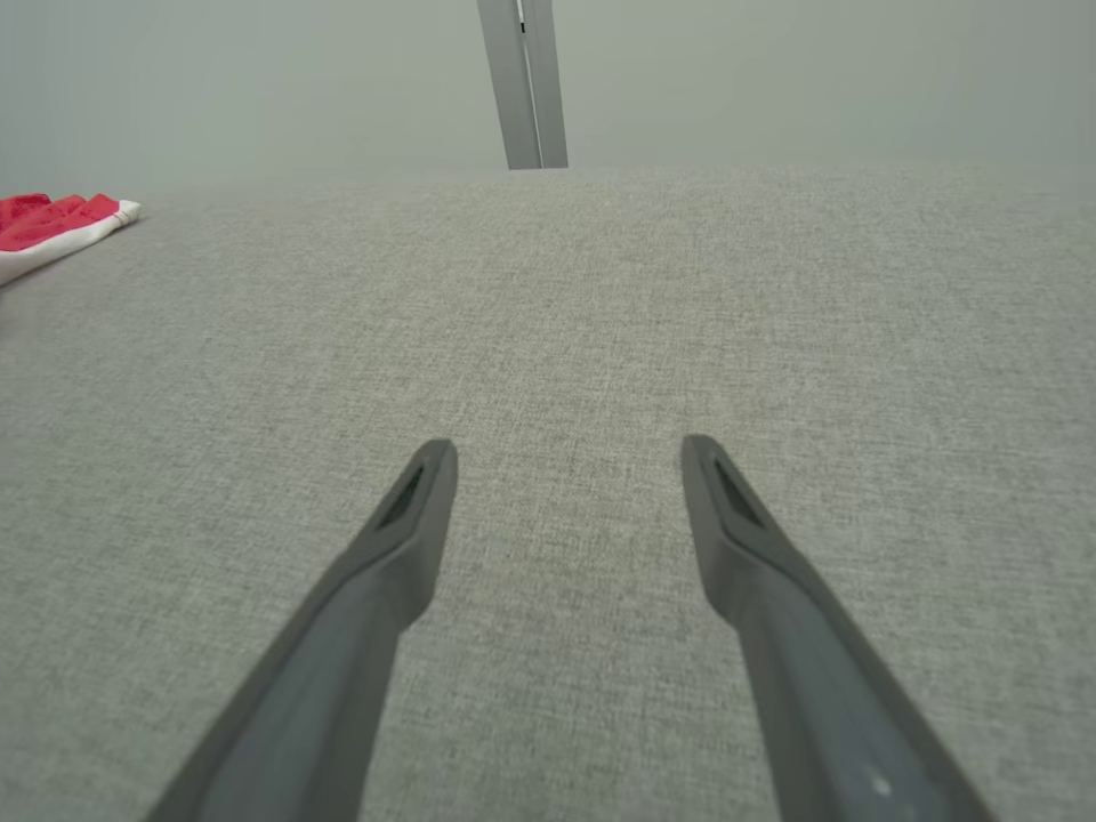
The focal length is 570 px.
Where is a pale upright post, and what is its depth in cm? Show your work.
Location: (523, 79)
Edges: (493, 87), (559, 80)
Size in the image = sqrt((559 - 493)**2 + (87 - 80)**2) = 66 px
Actual size ~ 7.1 cm
Depth = focal length * actual size / size in the image = 570 * 7.1 / 66 = 61.3 cm
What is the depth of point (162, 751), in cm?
11.5
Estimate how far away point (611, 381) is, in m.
0.170
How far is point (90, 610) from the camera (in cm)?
14.1
